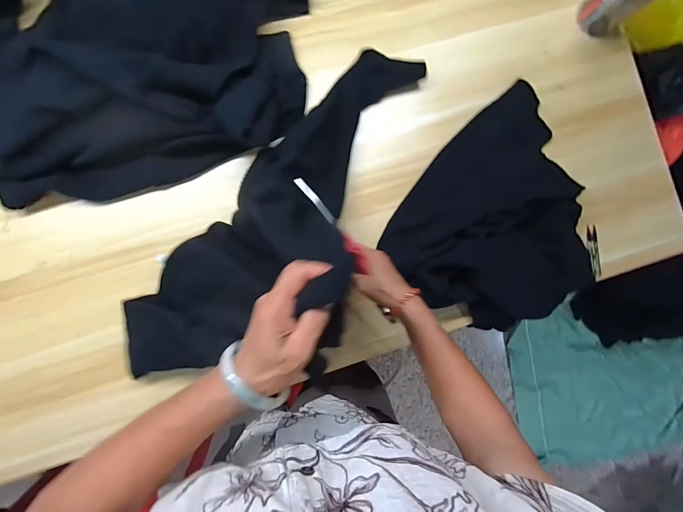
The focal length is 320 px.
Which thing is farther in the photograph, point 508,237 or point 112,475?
point 508,237

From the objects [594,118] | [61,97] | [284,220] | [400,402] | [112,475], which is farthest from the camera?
[400,402]

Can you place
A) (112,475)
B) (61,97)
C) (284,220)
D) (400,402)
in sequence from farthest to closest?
1. (400,402)
2. (61,97)
3. (284,220)
4. (112,475)

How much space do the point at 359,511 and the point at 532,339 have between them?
1.391 metres

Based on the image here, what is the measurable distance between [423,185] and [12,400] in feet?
2.771

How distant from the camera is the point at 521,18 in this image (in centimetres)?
63.3

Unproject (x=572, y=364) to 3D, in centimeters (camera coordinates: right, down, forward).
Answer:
(101.7, 48.0, 141.7)

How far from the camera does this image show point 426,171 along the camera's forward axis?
0.611 m

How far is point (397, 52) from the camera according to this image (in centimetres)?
60.8

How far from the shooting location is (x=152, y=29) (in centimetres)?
50.8

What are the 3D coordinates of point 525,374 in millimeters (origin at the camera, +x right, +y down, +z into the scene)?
(790, 508, 1378)

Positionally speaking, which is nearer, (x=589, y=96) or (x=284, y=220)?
(x=284, y=220)

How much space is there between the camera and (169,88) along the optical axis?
54.3cm

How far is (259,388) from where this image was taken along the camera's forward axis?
265mm

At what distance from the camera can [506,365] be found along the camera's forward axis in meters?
1.373

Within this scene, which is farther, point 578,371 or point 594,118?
point 578,371

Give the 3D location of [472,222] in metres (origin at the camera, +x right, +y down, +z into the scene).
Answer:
(0.235, -0.060, 0.578)

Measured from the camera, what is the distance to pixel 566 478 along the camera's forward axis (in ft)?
4.560

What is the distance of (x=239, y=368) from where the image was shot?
0.898 feet

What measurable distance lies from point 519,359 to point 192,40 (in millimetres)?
1531

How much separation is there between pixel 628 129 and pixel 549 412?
1252 millimetres

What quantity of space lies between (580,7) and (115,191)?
0.974 metres

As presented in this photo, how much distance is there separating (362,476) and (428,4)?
0.770 m
